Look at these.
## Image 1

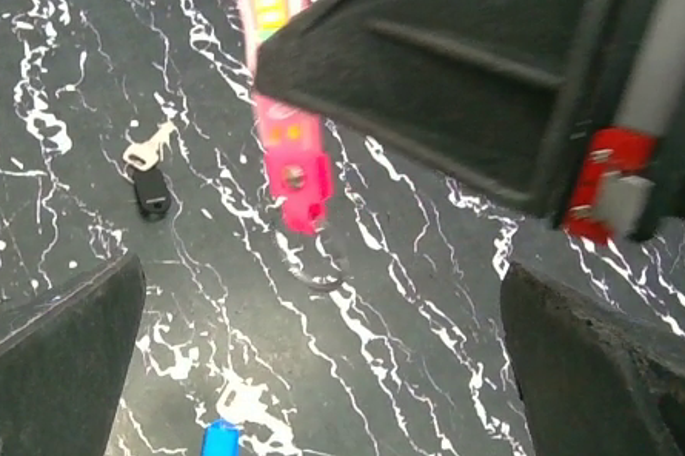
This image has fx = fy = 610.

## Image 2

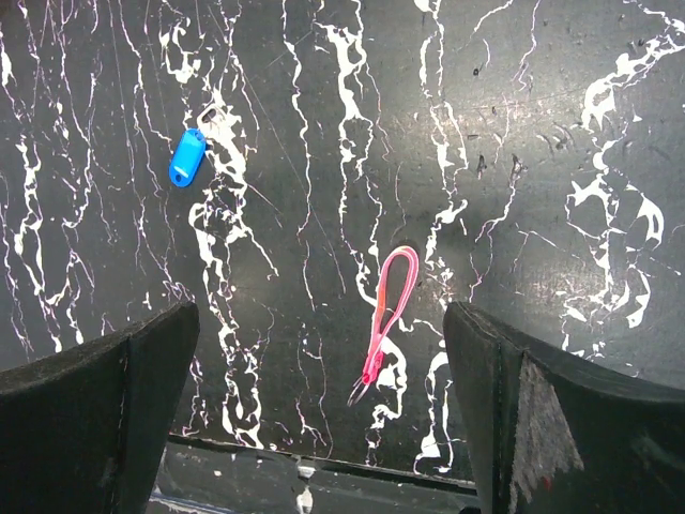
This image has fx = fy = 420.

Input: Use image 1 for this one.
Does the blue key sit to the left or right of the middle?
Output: Left
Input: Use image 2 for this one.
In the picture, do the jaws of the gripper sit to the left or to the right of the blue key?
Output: Right
